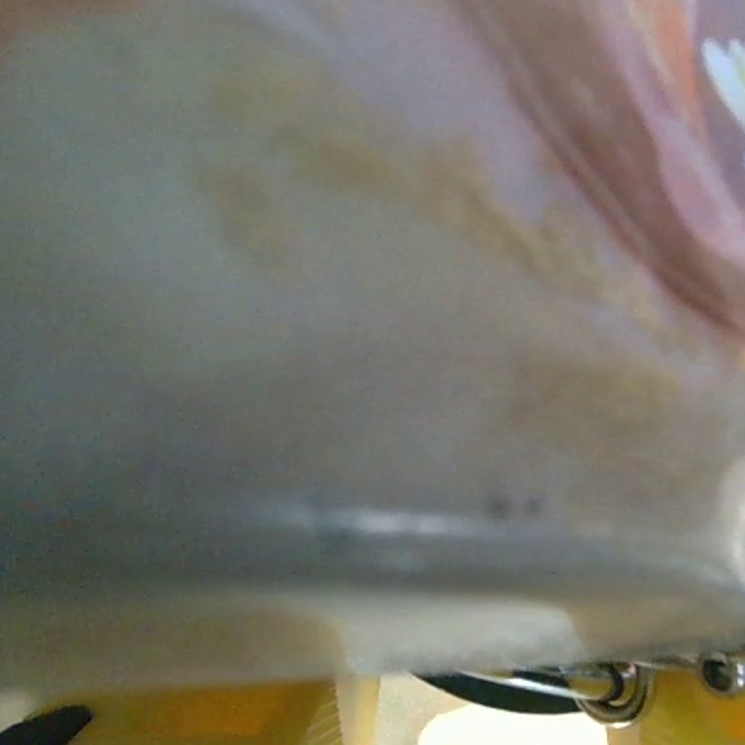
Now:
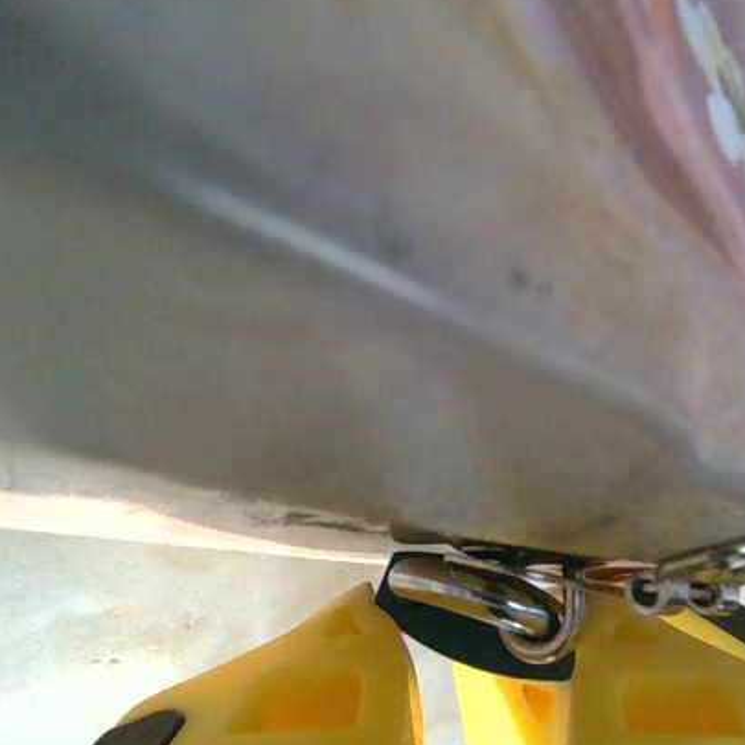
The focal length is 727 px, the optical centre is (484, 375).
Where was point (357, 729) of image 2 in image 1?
on the gripper
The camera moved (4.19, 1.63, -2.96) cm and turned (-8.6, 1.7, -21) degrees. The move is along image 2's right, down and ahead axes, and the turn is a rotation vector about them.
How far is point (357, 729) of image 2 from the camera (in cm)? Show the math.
In image 1: it moves with the camera, so can't triangulate
Depth by eye ≈ 6.2 cm
